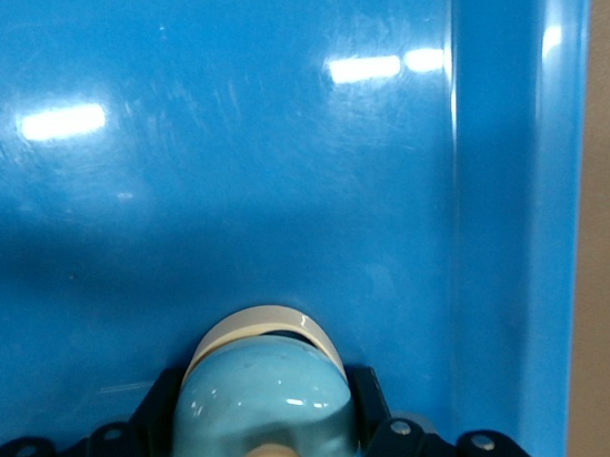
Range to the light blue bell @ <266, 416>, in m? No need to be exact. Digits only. 0.12
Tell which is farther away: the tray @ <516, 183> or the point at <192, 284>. point at <192, 284>
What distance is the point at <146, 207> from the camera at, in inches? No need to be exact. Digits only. 6
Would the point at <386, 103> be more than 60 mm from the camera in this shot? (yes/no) yes
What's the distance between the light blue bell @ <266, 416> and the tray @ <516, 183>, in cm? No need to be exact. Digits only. 10
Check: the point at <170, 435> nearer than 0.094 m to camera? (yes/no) no
